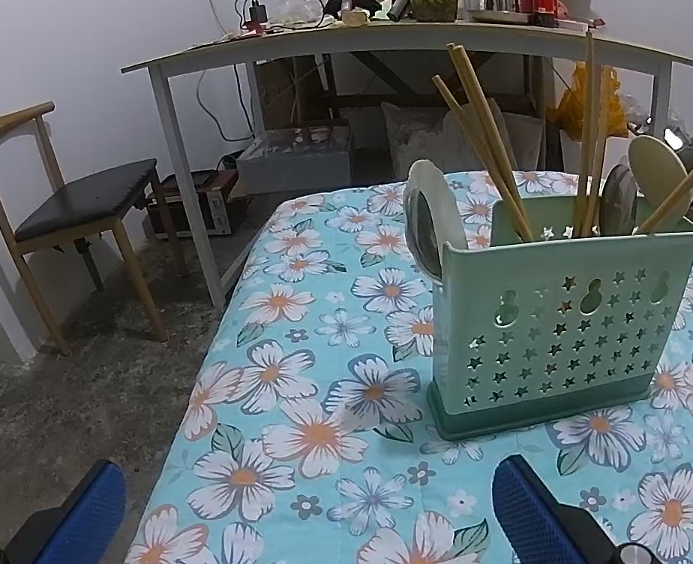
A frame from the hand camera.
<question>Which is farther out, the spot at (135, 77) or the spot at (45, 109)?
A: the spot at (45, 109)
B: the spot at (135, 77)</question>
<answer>B: the spot at (135, 77)</answer>
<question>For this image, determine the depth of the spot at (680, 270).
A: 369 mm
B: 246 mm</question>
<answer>B: 246 mm</answer>
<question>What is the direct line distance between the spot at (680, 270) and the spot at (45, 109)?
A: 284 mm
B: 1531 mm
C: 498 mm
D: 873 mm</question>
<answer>B: 1531 mm</answer>
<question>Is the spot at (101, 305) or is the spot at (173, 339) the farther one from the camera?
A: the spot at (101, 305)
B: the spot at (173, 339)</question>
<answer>A: the spot at (101, 305)</answer>
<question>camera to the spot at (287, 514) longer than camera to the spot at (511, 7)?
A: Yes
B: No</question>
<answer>B: No</answer>
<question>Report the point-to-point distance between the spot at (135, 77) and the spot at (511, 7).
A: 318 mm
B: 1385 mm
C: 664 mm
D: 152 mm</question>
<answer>B: 1385 mm</answer>
